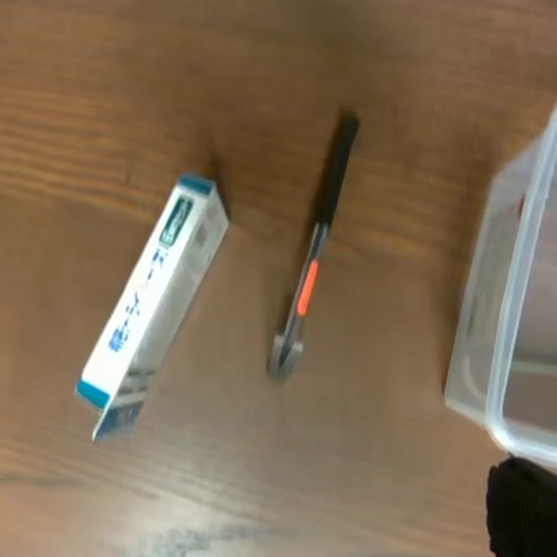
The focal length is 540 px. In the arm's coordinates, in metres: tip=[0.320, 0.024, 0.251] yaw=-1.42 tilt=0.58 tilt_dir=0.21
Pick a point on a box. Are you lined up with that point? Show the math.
Box: at (177, 255)
Going straight down, the gripper lands at: (232, 398)
Offset right in the picture ≈ -0.029 m
Offset up in the picture ≈ 0.079 m
Picture right, in the arm's axes = (cos(yaw), sin(yaw)) = (cos(-1.42), sin(-1.42)) = (0.150, -0.989)
Picture up, in the arm's axes = (-sin(yaw), cos(yaw)) = (0.989, 0.150)
Move = offset right * picture right + offset up * picture up = -0.029 * (0.150, -0.989) + 0.079 * (0.989, 0.150) = (0.074, 0.041) m
Goal = tip + move = (0.320, 0.024) + (0.074, 0.041) = (0.394, 0.065) m
Length of the move = sqrt(0.074^2 + 0.041^2) = 0.085 m
Lined up (within 0.02 m)? 0.085 >= 0.02, so no
